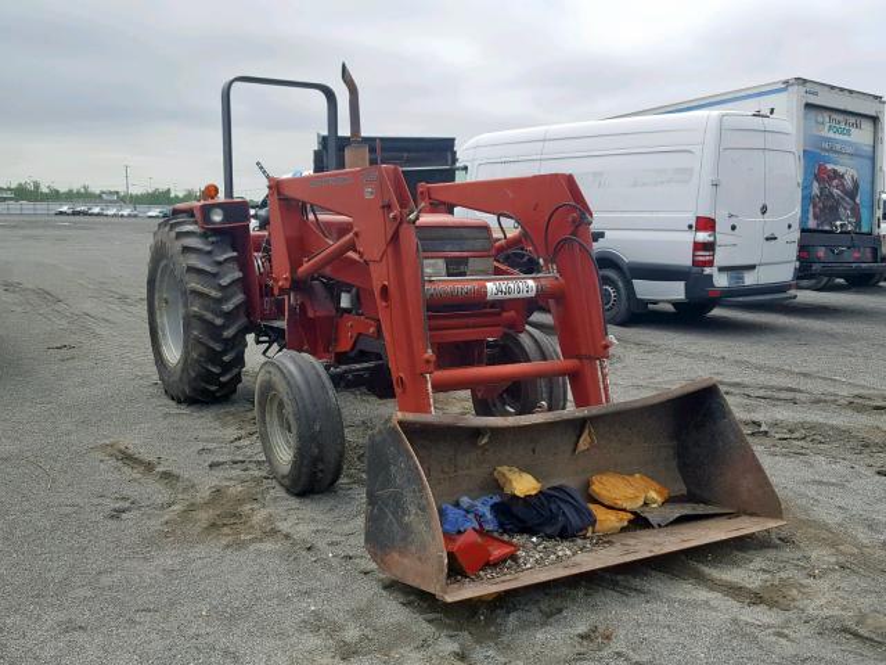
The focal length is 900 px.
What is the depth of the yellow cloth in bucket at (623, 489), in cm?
434.4
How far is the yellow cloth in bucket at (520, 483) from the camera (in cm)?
410.2
